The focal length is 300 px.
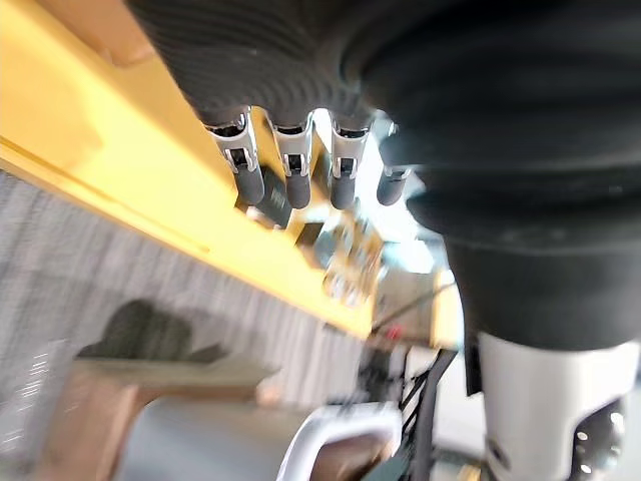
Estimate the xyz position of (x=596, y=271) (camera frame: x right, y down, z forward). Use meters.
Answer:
(0.062, 0.005, 0.071)

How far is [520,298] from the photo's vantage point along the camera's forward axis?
83 mm

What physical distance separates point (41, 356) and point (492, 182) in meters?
0.81

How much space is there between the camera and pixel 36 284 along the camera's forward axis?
1.862ft

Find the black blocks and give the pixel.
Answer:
(275, 210)

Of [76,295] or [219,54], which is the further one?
[76,295]

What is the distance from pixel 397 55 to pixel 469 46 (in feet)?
0.04

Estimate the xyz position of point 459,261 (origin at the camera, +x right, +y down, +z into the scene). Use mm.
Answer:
(37, 3, 86)

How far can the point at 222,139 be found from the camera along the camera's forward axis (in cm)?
11.5

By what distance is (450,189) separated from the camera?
0.217 ft

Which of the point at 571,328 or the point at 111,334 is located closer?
the point at 571,328

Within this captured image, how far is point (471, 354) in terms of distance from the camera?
10.8 centimetres

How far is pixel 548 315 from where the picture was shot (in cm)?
8.1

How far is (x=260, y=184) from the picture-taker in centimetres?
15.9

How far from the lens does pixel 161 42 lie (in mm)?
67

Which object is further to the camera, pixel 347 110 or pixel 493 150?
pixel 347 110

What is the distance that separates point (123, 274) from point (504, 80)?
0.82 meters
